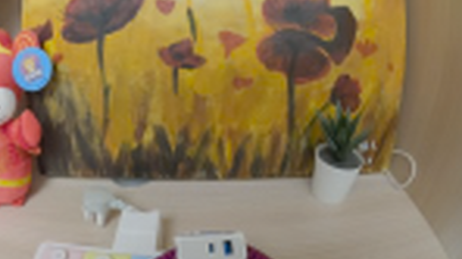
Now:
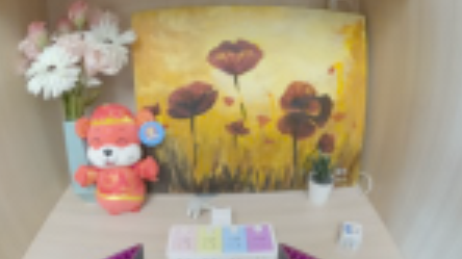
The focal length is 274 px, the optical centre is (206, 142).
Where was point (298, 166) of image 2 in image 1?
[296, 134]
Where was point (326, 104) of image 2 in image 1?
[346, 23]
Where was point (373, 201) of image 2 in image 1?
[416, 198]
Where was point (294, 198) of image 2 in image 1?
[288, 192]
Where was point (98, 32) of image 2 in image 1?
out of view
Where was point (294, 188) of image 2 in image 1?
[288, 175]
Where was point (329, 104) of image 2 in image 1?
[351, 24]
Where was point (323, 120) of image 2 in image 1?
[341, 50]
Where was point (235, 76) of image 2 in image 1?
out of view
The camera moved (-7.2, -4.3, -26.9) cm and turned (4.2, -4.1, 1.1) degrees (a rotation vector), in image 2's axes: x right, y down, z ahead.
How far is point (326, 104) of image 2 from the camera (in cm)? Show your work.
In image 1: (346, 23)
Lens distortion: too large to triangulate
Depth by eye ≈ 53.5 cm
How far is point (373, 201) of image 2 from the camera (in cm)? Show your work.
In image 1: (416, 198)
Lens distortion: too large to triangulate
Depth by eye ≈ 52.1 cm
